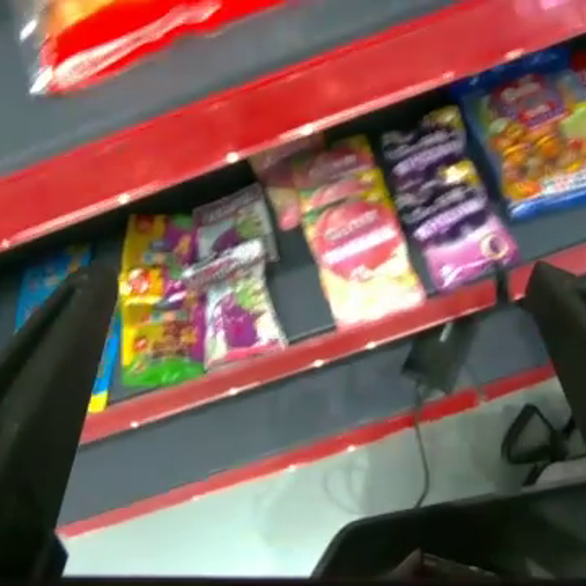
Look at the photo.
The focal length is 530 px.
(1) is the candy bags at (x=360, y=244) thinner than 7 inches across
Solution: yes
